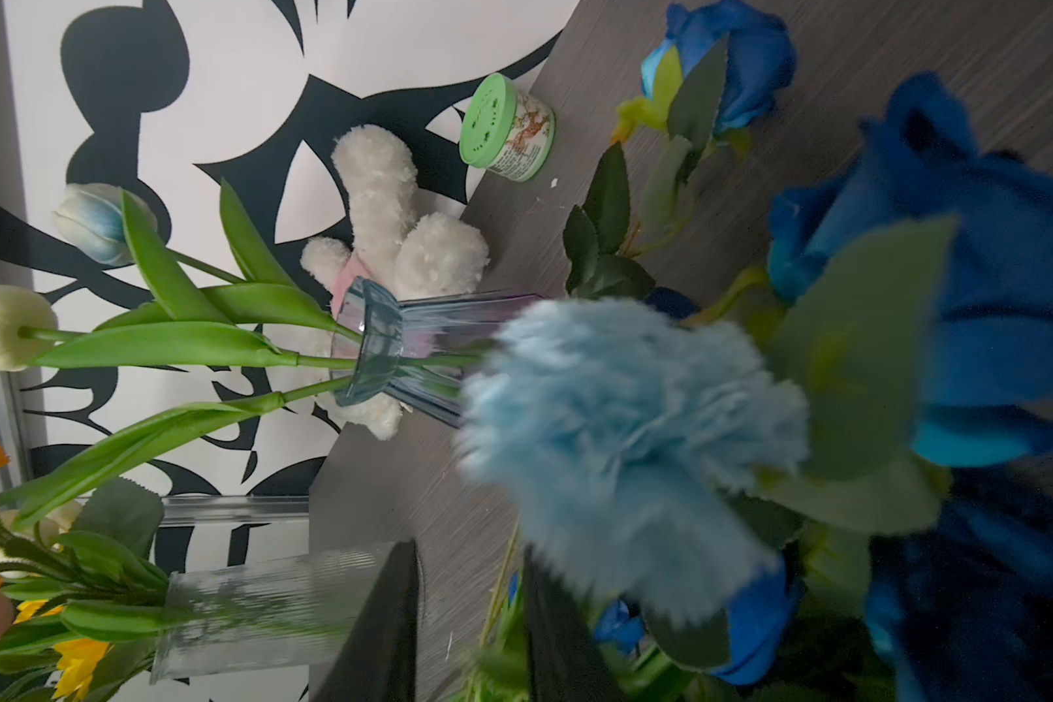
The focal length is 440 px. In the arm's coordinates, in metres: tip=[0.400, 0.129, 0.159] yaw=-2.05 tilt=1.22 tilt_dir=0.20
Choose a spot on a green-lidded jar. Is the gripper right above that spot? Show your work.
Green-lidded jar: pixel (510, 121)
Going straight down, the gripper lands at: (826, 535)
Offset right in the image ~ -0.131 m
Offset up in the image ~ 0.258 m
Image right, in the arm's axes = (cos(yaw), sin(yaw)) = (cos(-2.05), sin(-2.05)) = (-0.461, -0.887)
Image up, in the arm's axes = (-sin(yaw), cos(yaw)) = (0.887, -0.461)
Move = offset right * image right + offset up * image up = -0.131 * (-0.461, -0.887) + 0.258 * (0.887, -0.461) = (0.289, -0.003) m
New position = tip + move = (0.400, 0.129) + (0.289, -0.003) = (0.689, 0.126) m
Distance to move = sqrt(0.289**2 + (-0.003)**2) = 0.289 m
Lined up (within 0.02 m)? 0.289 >= 0.02, so no
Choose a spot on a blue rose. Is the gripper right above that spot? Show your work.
Blue rose: pixel (762, 53)
Going straight down, the gripper lands at: (826, 535)
Offset right in the image ~ 0.033 m (measured in the arm's xy plane; from this camera angle, the point appears left of the landing spot)
Offset up in the image ~ 0.166 m
Image right, in the arm's axes = (cos(yaw), sin(yaw)) = (cos(-2.05), sin(-2.05)) = (-0.461, -0.887)
Image up, in the arm's axes = (-sin(yaw), cos(yaw)) = (0.887, -0.461)
Move = offset right * image right + offset up * image up = 0.033 * (-0.461, -0.887) + 0.166 * (0.887, -0.461) = (0.132, -0.106) m
New position = tip + move = (0.400, 0.129) + (0.132, -0.106) = (0.532, 0.023) m
Distance to move = sqrt(0.132**2 + (-0.106)**2) = 0.169 m
Lined up (within 0.02 m)? 0.169 >= 0.02, so no
